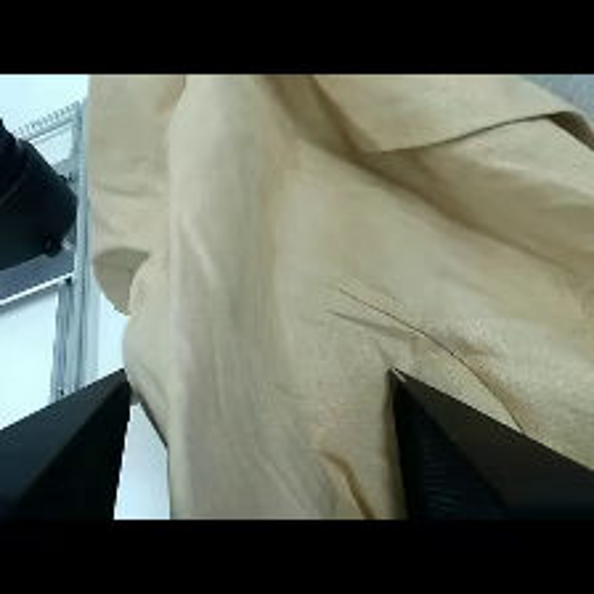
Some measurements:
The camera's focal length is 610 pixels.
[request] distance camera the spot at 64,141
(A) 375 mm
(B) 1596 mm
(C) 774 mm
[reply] C
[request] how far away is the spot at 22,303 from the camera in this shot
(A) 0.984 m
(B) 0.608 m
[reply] B
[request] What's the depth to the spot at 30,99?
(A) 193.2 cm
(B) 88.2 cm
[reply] B
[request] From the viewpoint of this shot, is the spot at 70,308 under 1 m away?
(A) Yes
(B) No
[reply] A
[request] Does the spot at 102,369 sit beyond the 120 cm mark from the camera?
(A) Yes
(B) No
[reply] B
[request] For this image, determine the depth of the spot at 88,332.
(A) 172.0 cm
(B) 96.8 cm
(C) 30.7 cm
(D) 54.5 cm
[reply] D
